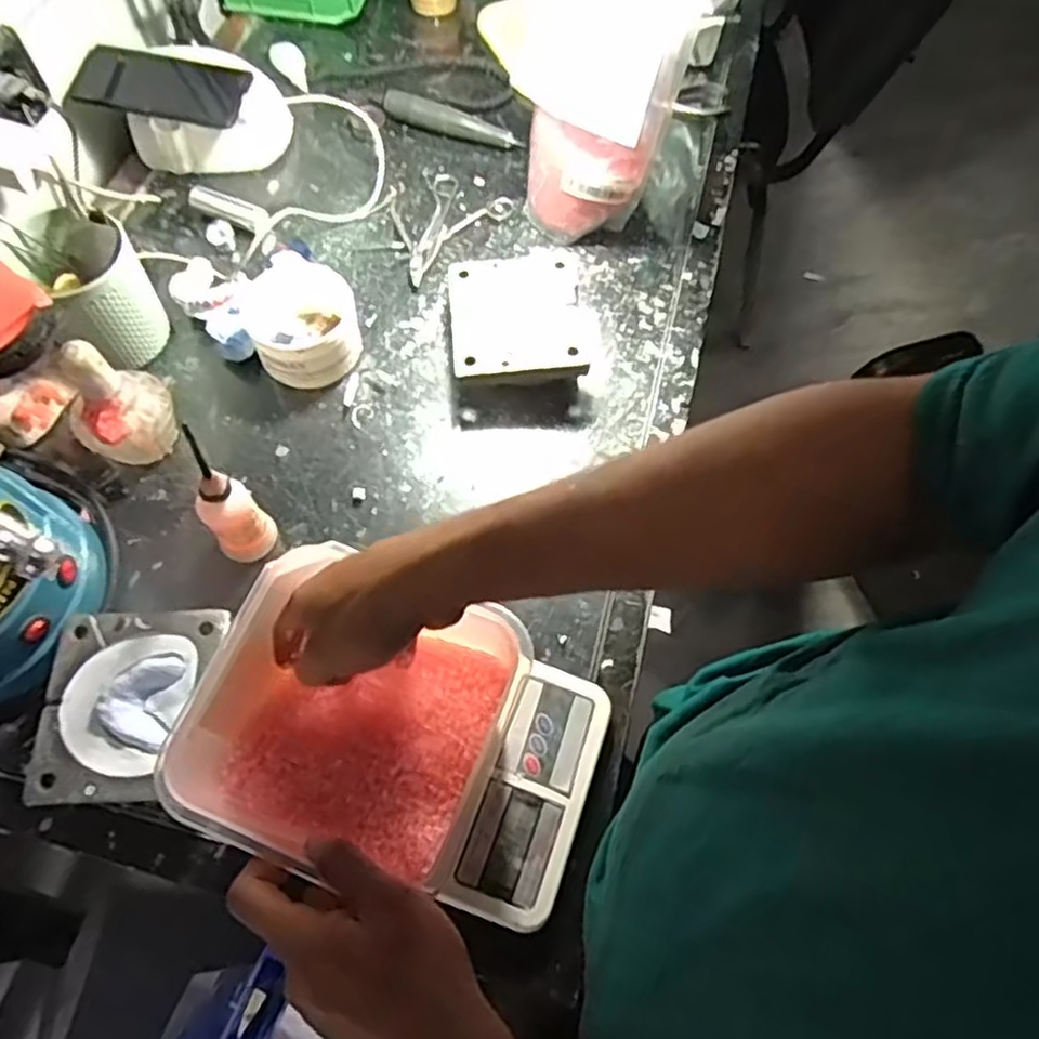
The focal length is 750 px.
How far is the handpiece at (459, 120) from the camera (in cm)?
82.5
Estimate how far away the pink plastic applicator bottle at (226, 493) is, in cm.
56.0
